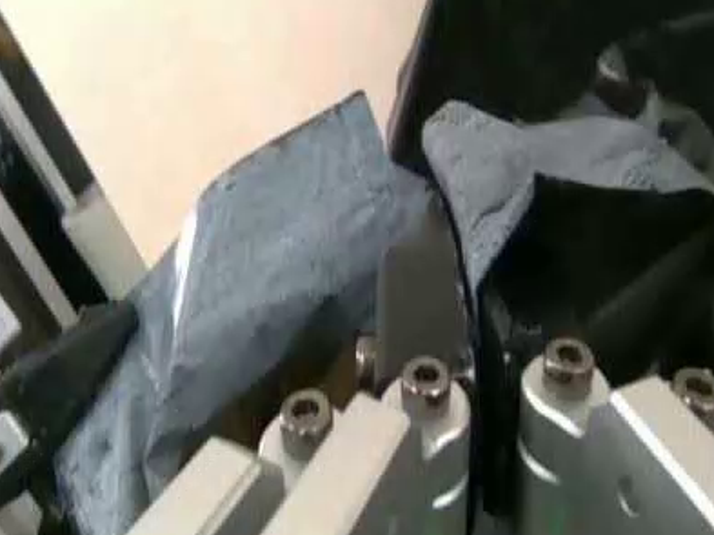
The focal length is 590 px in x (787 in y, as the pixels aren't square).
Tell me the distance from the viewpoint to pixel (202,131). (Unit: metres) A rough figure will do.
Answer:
0.64 m.
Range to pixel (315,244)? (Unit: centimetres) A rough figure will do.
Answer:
16 cm.
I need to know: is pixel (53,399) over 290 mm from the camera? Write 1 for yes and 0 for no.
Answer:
0
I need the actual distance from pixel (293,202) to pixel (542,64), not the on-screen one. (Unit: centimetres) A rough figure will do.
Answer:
28 cm.
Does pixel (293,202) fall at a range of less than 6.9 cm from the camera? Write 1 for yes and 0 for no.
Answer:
0
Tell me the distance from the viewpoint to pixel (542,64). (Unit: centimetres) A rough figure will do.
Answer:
39 cm.
